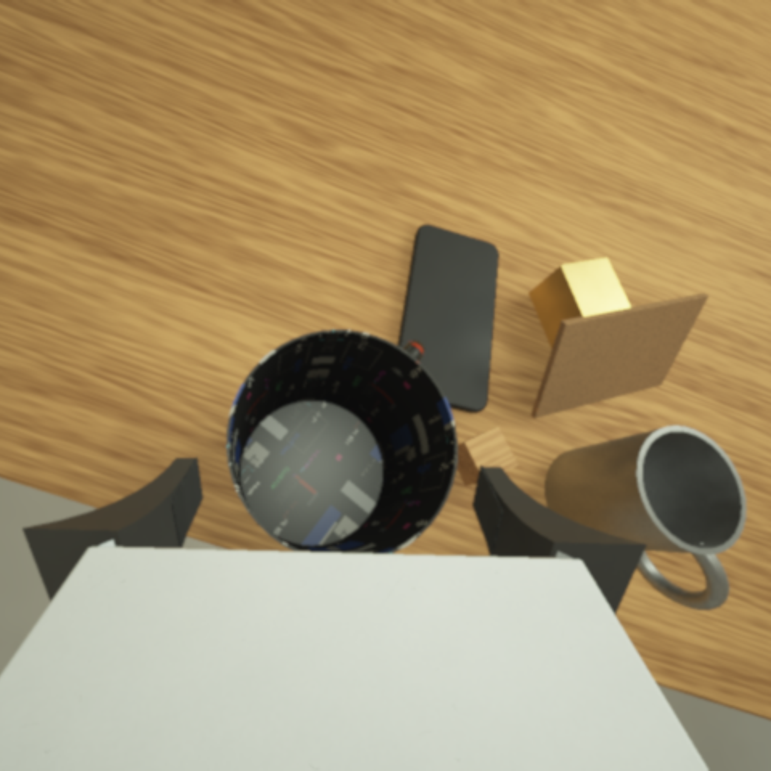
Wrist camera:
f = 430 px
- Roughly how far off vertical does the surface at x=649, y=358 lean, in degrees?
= 37
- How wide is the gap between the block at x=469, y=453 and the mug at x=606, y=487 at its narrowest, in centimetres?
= 4
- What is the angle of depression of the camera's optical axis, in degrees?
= 66
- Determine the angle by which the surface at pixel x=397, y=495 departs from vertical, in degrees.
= 1
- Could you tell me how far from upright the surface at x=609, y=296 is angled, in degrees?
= 90
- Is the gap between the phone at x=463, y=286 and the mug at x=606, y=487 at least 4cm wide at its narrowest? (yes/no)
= yes
